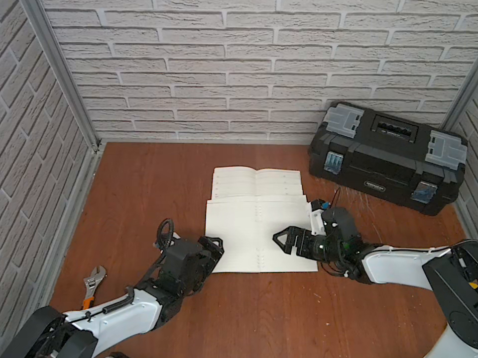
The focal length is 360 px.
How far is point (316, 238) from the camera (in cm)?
84.4
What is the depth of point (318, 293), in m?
0.905
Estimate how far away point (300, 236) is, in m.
0.843
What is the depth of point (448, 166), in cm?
93.8
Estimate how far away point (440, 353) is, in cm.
59.4
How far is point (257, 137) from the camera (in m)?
1.268
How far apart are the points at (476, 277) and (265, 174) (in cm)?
68.3
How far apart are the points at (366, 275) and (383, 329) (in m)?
0.250
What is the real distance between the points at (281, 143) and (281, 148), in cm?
2.3
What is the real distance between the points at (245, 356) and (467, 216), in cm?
79.5
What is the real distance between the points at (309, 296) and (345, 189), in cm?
36.8
